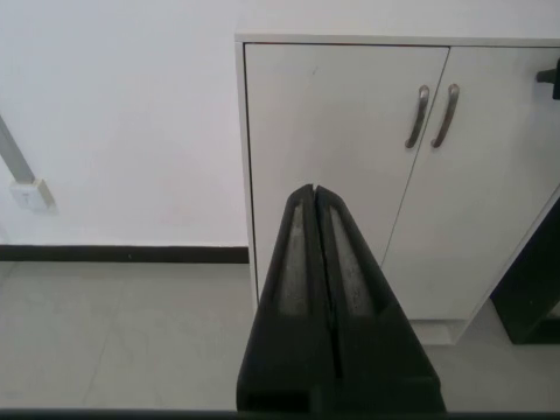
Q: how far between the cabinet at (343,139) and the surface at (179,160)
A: I'd say 544 millimetres.
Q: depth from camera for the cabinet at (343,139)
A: Looks like 597 millimetres.
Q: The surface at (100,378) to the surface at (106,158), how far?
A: Roughly 591 millimetres in a straight line.
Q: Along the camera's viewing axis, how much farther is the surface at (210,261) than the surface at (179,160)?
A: Looks like 271 millimetres.
